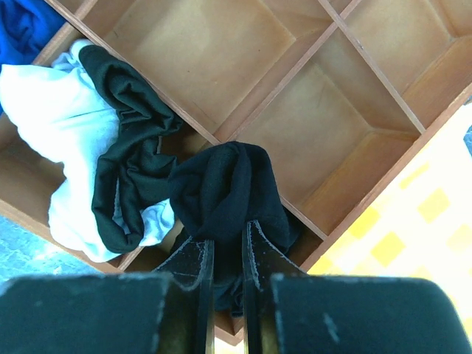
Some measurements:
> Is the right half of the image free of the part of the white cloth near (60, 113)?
Yes
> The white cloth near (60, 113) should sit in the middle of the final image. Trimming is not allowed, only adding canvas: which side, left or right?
Left
